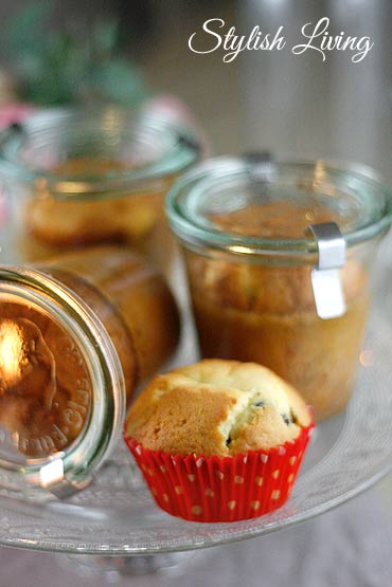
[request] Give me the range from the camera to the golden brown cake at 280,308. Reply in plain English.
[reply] The golden brown cake at 280,308 has a depth from the camera of 492 mm.
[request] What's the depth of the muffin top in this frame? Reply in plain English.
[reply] The muffin top is at a depth of 447 mm.
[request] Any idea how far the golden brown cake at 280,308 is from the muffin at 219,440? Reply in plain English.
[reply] The distance separating the golden brown cake at 280,308 and the muffin at 219,440 is roughly 75 mm.
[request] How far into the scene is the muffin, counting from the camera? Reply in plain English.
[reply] The depth at the muffin is 442 mm.
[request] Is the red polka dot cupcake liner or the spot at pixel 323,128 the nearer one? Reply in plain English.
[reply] Comparing the red polka dot cupcake liner and the spot at pixel 323,128, the smaller distance from the camera belongs to the red polka dot cupcake liner.
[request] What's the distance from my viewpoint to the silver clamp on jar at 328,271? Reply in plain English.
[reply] The distance between the lens and the silver clamp on jar at 328,271 is 481 mm.
